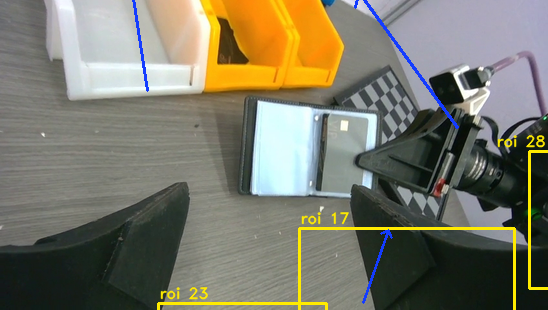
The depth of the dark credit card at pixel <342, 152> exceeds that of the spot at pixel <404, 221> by 21.2 centimetres.
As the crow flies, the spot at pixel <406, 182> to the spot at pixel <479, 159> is 8.5 centimetres.
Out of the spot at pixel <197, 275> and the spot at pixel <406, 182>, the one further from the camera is the spot at pixel <406, 182>.
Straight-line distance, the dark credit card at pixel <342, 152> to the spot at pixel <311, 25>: 25.1 centimetres.
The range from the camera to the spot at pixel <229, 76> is 30.9 centimetres.
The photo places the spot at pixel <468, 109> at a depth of 31.1 centimetres.
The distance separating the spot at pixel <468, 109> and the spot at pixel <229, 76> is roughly 27.1 centimetres.
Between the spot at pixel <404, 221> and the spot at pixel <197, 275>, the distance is 21.2 centimetres.
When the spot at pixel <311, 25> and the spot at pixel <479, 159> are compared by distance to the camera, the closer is the spot at pixel <479, 159>.
